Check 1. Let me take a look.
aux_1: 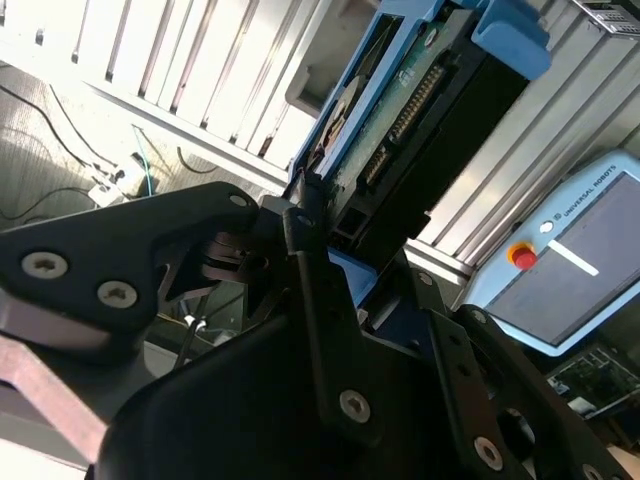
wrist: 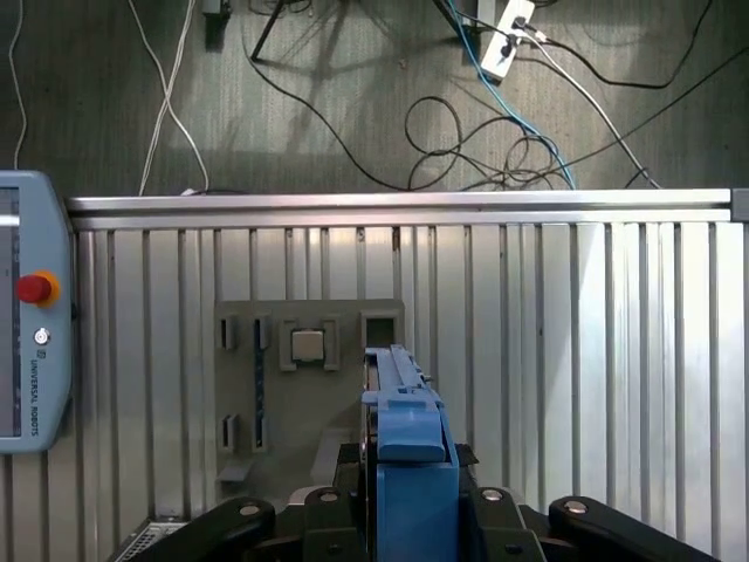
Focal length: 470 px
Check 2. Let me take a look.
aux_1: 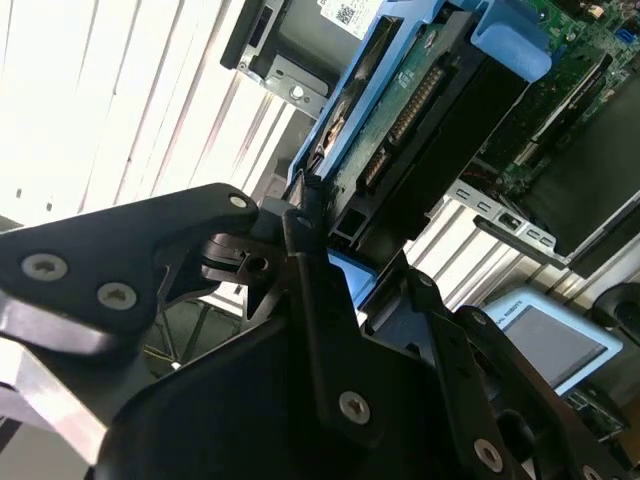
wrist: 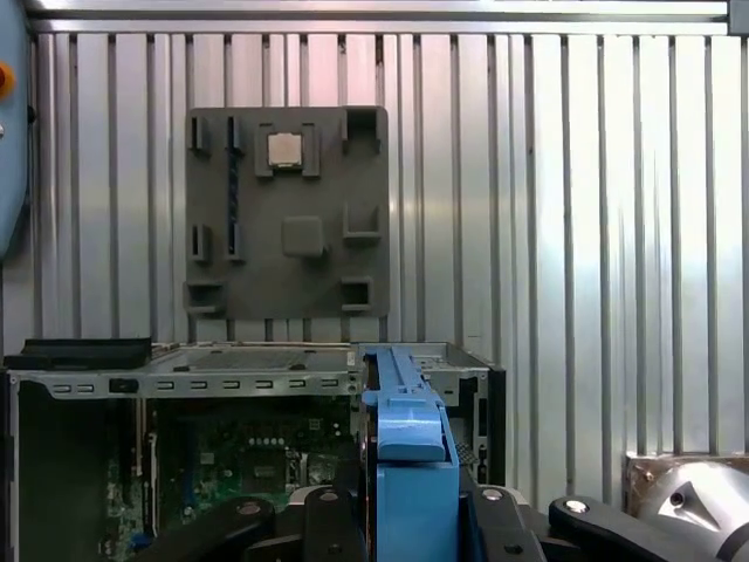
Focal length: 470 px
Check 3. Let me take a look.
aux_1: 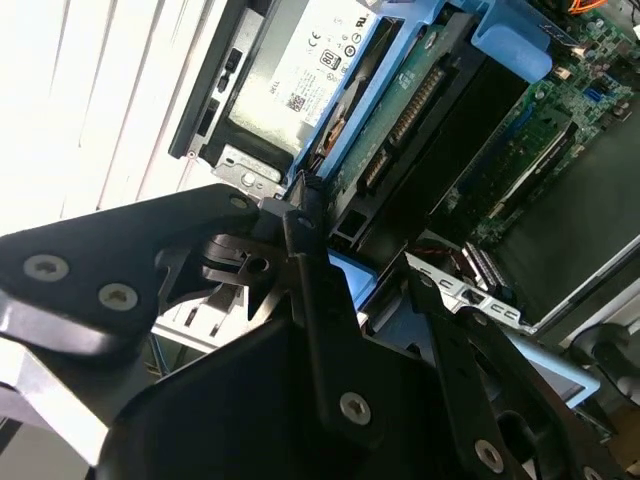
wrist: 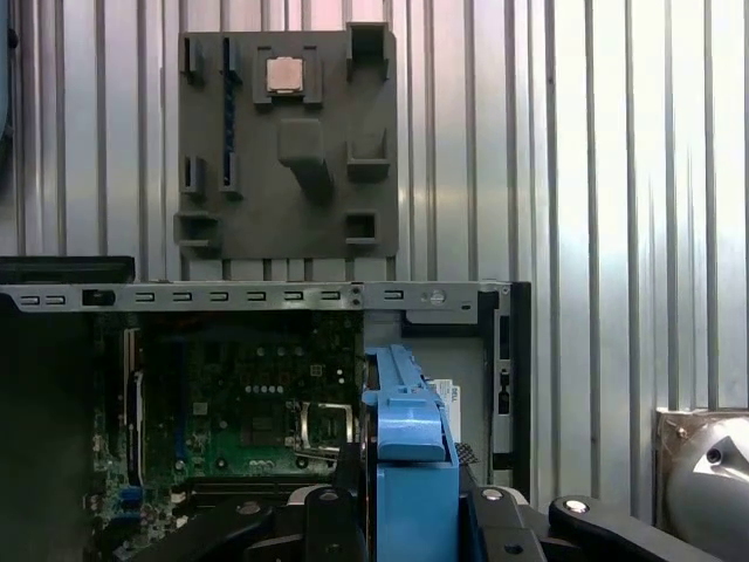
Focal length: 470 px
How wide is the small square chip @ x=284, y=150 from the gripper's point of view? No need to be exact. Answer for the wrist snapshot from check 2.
Roughly 33mm

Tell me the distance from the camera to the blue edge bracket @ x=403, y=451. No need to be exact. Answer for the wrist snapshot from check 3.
Roughly 121mm

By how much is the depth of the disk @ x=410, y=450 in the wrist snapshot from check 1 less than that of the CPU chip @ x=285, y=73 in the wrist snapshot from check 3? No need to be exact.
311mm

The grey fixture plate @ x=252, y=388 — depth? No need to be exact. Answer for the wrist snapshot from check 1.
Roughly 508mm

